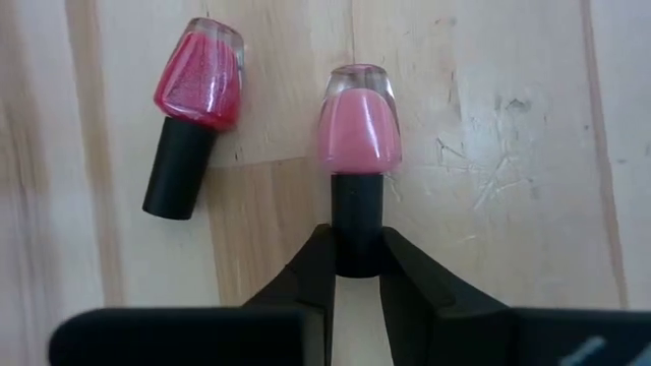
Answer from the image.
For someone facing the lens head-on, which arm, right or left, would have to reach across their body to touch the nail polish bottle at (197, 97)?
A. left B. right
A. left
Should a centred tool travel away from or towards the right side of the frame to grab the nail polish bottle at (197, 97)?
A. away from B. towards
A. away from
